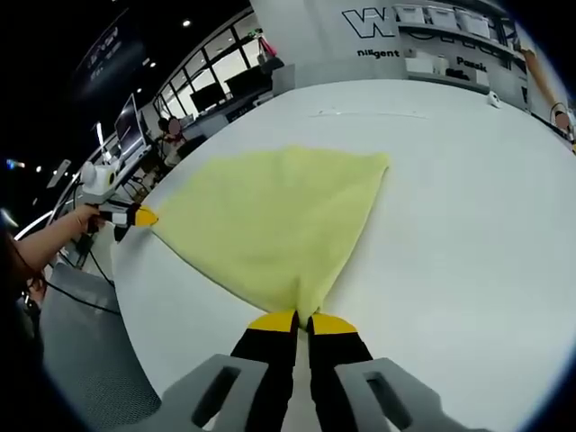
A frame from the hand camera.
What's the camera depth reading for the surface at (374, 108)? Answer: It's 35.4 centimeters away.
Where along the depth axis is the surface at (423, 182), counting from the camera? Answer: 16.9 centimeters.
Give me the depth of the surface at (420, 214). Answer: The camera is 14.6 centimeters from the surface at (420, 214).
Give the depth of the surface at (181, 132) relative to the camera. Answer: Looks like 225.5 centimeters.
How far from the camera would you say the surface at (178, 211) is? Answer: The depth is 28.9 centimeters.
how about the surface at (298, 302), is it farther than 20 centimeters from the camera Answer: No.
Compute the depth of the surface at (390, 280) in camera coordinates. Answer: The camera is 12.0 centimeters from the surface at (390, 280).
How far would I have to move to get from the surface at (178, 211) to the surface at (423, 182) in a straight line? Answer: Estimated: 36.9 centimeters.
